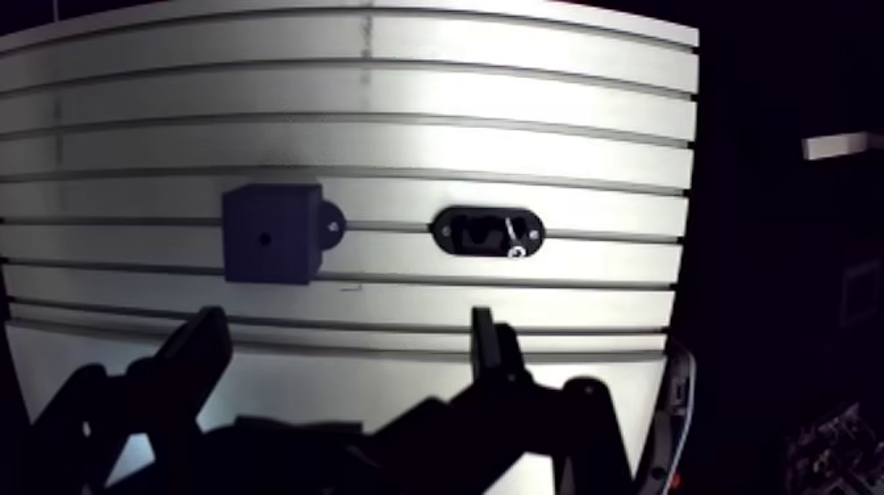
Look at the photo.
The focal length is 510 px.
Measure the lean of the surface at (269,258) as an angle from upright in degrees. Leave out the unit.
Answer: 89
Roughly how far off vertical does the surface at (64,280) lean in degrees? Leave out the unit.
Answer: 90
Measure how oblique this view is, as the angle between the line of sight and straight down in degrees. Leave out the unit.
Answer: 14
